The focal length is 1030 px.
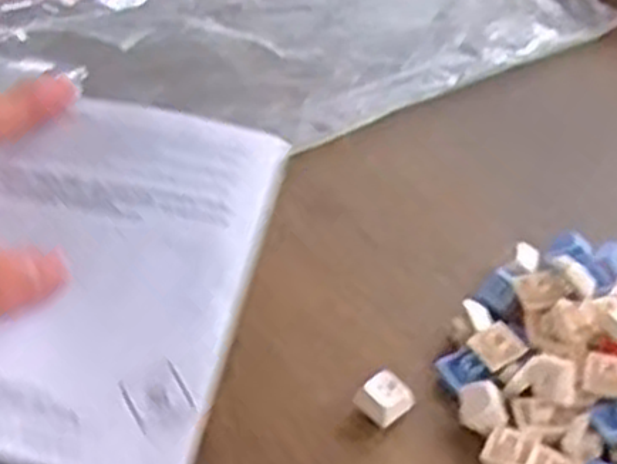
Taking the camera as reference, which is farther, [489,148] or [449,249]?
[489,148]

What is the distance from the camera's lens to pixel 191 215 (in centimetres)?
35.2

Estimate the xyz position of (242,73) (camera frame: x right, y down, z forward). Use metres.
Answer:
(-0.038, -0.092, 0.595)

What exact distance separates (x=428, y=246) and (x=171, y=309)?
207 millimetres

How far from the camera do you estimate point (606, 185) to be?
0.56 m

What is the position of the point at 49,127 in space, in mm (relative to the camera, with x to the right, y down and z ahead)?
(-94, -38, 372)

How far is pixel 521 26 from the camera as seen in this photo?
0.65 metres

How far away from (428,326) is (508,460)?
84 mm

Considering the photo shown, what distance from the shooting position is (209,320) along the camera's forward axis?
33.1cm

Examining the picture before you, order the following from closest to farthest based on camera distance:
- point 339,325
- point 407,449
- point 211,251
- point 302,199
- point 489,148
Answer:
point 211,251, point 407,449, point 339,325, point 302,199, point 489,148

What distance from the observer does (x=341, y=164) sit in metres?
0.54

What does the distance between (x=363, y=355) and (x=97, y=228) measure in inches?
5.99

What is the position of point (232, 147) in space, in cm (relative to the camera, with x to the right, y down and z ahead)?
(-2.7, -3.1, 37.1)

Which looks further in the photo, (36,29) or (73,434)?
(36,29)

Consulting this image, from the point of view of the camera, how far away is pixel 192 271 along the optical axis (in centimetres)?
33.9

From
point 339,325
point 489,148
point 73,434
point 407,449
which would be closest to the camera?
point 73,434

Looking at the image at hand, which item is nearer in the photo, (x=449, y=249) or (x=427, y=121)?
(x=449, y=249)

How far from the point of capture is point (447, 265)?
19.81 inches

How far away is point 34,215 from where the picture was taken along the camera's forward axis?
35.7 centimetres

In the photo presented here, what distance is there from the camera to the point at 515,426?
41.2 cm

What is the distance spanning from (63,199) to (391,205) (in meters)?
0.21

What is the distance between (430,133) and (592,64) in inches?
4.95

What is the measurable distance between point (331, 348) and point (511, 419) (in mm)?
82
